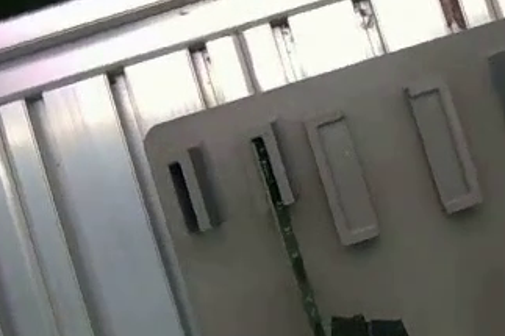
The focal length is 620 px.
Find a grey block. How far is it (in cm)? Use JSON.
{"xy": [433, 111], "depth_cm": 27.3}
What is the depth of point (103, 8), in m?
0.288
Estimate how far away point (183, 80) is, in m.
0.288
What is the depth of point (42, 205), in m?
0.285
